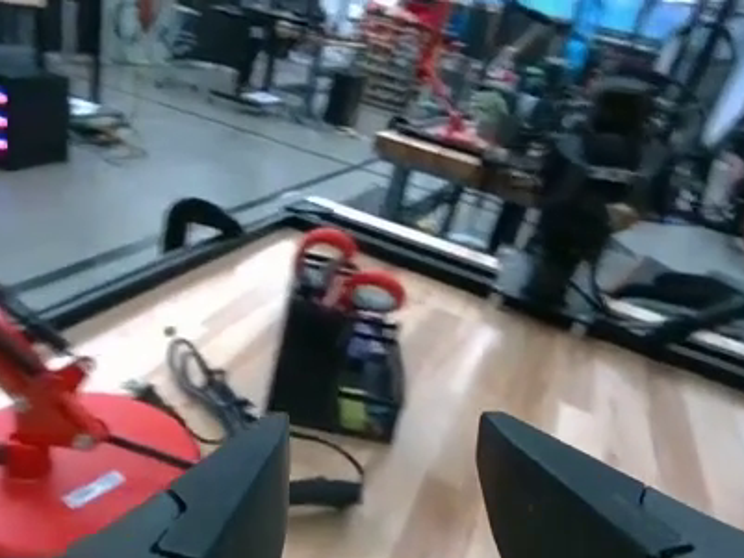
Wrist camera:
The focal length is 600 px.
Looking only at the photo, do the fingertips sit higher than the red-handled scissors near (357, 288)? No
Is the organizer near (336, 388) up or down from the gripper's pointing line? Down
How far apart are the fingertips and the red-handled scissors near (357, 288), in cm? Approximately 29.6 cm
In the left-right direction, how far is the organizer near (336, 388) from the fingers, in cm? Left by 1.2 cm
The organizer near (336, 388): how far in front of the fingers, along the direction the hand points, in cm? Approximately 30.9 cm
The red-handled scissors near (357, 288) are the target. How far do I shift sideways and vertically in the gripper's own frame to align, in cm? Right by 0.2 cm; down by 5.0 cm
